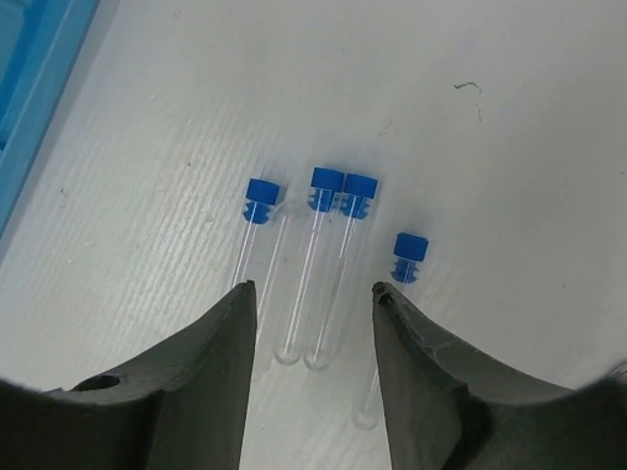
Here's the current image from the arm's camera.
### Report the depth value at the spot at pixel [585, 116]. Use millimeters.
Its depth is about 193 mm.

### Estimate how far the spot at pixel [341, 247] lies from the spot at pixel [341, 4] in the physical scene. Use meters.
My estimate is 0.100 m.

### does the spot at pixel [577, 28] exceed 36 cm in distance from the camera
No

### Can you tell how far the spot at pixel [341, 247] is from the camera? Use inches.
8.0 in.

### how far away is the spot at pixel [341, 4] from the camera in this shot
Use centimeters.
Around 19.6 cm.

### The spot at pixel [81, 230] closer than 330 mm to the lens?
Yes

